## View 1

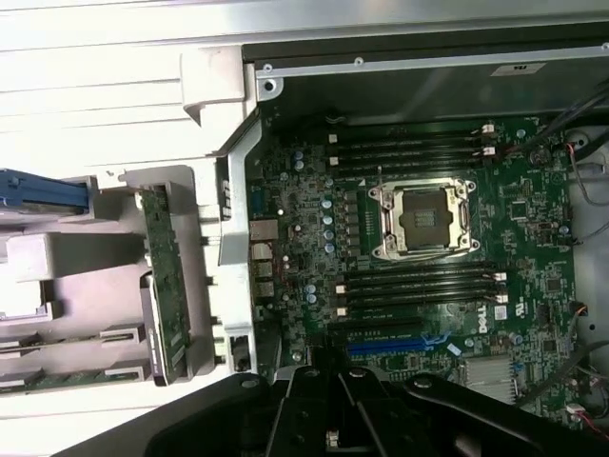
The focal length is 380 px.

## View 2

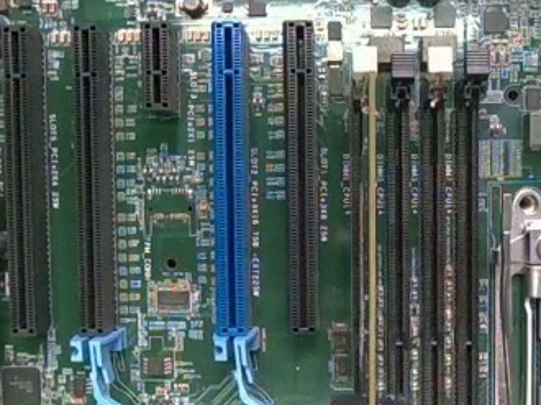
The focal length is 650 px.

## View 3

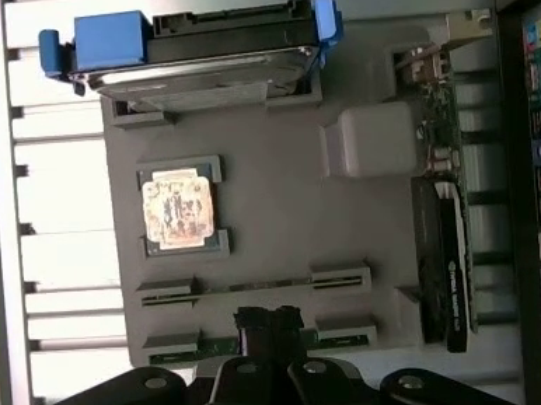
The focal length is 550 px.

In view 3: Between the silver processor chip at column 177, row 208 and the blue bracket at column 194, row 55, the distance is 15.2 cm.
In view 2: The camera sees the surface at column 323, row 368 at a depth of 19.4 cm.
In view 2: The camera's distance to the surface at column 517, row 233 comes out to 18.6 cm.
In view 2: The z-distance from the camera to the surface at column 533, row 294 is 18.3 cm.
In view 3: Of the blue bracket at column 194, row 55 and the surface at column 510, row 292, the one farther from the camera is the surface at column 510, row 292.
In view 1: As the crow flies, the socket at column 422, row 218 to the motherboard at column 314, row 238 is 10.4 cm.
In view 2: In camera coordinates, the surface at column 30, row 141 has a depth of 19.9 cm.
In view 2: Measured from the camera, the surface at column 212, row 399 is 19.7 cm away.
